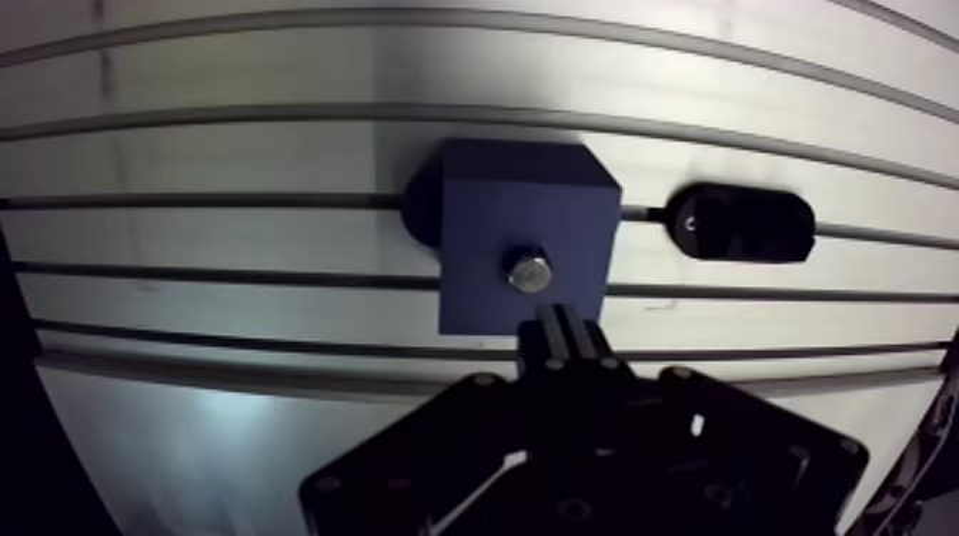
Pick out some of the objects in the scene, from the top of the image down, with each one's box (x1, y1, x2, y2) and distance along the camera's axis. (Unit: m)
blue box: [432, 140, 621, 335], 0.220 m
black oval object: [662, 182, 815, 264], 0.288 m
metal bolt: [508, 254, 554, 294], 0.228 m

